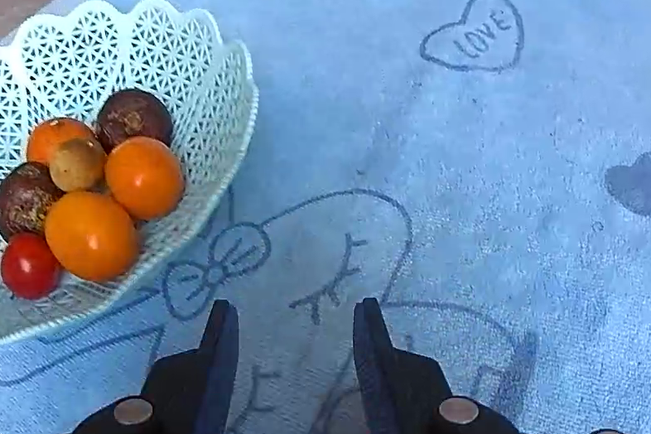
Side to side, the width of the orange at 145,181 is about 33mm.
The distance between the lens and the orange at 145,181 is 215mm.
